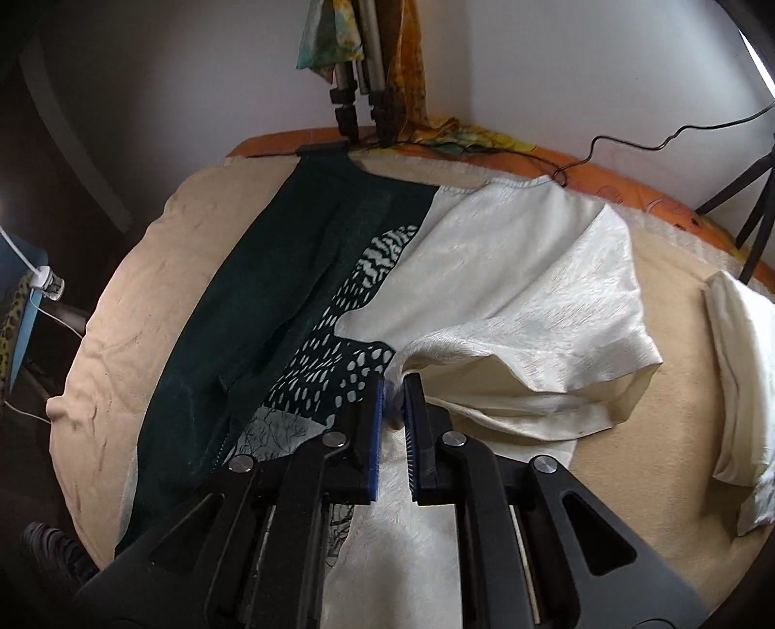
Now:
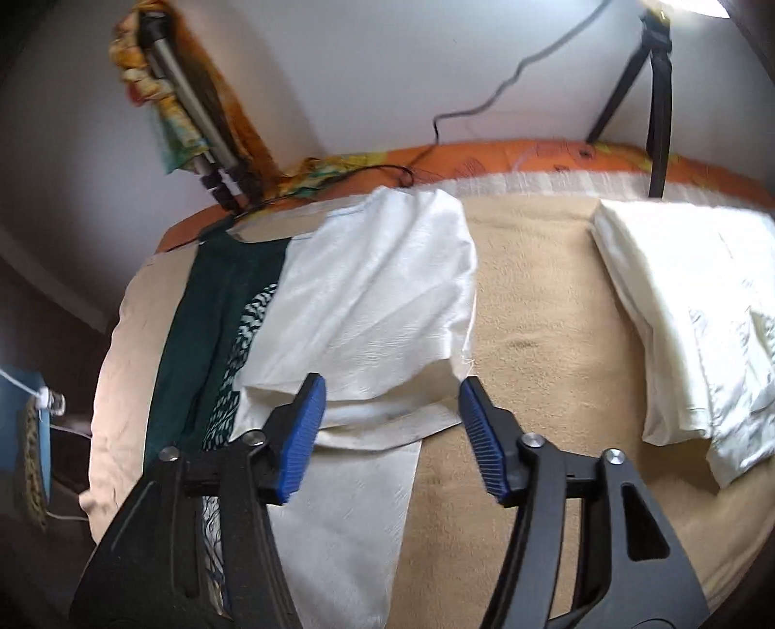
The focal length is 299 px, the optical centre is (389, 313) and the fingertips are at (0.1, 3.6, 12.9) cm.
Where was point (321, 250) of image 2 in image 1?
[481, 211]
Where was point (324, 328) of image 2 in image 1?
[490, 297]
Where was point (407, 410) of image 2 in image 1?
[576, 405]
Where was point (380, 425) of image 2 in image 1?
[546, 416]
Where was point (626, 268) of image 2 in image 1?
[731, 331]
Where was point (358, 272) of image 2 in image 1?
[528, 252]
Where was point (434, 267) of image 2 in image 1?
[607, 278]
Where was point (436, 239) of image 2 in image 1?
[608, 249]
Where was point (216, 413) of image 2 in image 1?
[299, 358]
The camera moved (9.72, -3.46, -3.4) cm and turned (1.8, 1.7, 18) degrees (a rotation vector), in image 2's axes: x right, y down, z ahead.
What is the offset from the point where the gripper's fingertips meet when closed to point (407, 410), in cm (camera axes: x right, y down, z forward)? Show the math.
In image 1: (576, 405)
Lens distortion: too large to triangulate
Estimated depth: about 16.2 cm
Right of the camera: about 1.0 cm
Down from the camera: about 5.5 cm
Offset = (right, down, depth) - fingertips = (1.0, 5.5, 16.2) - (0.1, 3.6, 12.9) = (0.9, 1.9, 3.3) cm
Is that point where the fingertips would close? no
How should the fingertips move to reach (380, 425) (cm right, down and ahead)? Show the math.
In image 1: (546, 416)
Lens distortion: too large to triangulate
Estimated depth: about 16.4 cm
Right of the camera: about -0.5 cm
Down from the camera: about 6.5 cm
Offset = (right, down, depth) - fingertips = (-0.5, 6.5, 16.4) - (0.1, 3.6, 12.9) = (-0.6, 2.9, 3.5) cm
Is that point where the fingertips would close? no
